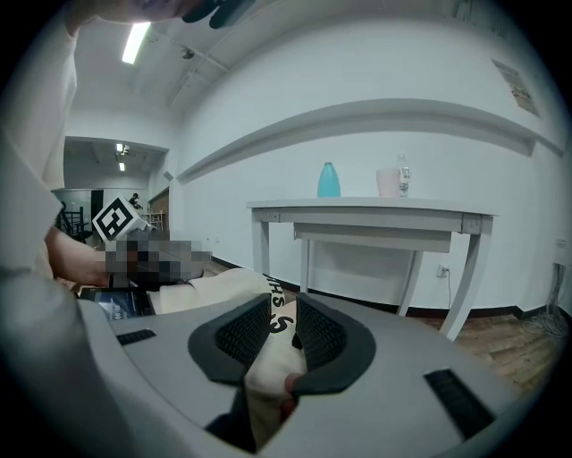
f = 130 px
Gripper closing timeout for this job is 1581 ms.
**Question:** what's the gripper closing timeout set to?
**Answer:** The gripper closing timeout is 1581 ms.

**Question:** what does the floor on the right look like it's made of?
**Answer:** Wood or wood-look planks

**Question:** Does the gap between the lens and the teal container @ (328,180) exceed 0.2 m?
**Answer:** Yes.

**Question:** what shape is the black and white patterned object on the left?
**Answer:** Cube-like, with square faces

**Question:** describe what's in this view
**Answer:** A black gripper holds cream fabric with black lettering over a grey surface, with a person at left and a light table behind carrying a teal bottle-shaped item, a pink cup and a clear bottle.

